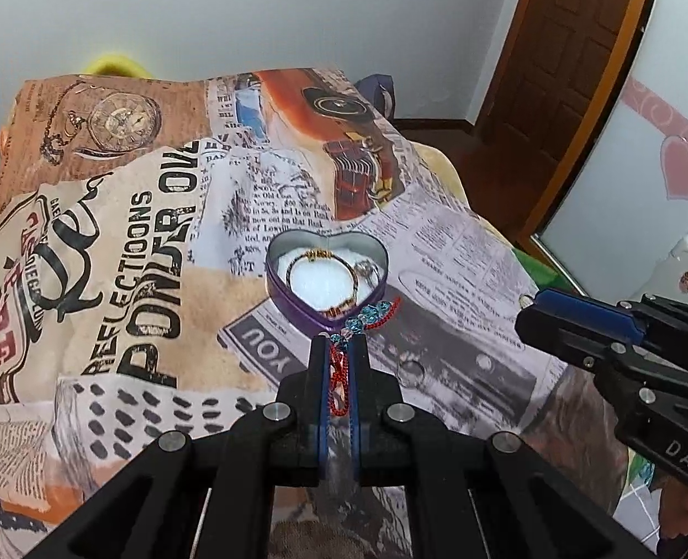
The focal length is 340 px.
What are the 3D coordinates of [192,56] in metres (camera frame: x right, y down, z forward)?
(-0.586, -0.851, 1.001)

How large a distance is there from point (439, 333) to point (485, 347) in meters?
0.041

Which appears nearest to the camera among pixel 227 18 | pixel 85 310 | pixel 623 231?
pixel 85 310

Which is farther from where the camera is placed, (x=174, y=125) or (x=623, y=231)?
(x=623, y=231)

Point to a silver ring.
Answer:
(366, 270)

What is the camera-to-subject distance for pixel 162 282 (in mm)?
227

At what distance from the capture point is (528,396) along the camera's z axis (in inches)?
8.91

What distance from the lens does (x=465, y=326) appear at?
0.278m

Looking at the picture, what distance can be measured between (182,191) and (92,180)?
0.580 feet

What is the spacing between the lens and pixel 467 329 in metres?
0.273

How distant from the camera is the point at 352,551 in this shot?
0.132 metres

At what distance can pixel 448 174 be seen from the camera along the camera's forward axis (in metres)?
0.554

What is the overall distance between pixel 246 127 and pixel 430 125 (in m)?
1.727

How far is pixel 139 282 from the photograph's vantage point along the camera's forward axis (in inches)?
8.74

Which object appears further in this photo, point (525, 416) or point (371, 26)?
point (371, 26)

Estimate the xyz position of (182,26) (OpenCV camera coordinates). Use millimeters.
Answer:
(-599, -924, 884)

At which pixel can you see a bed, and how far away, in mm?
(131,247), 260 mm

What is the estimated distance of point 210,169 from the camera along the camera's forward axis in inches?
12.42

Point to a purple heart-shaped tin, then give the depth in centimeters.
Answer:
[327, 272], 27.2 centimeters

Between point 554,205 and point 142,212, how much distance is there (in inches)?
51.06
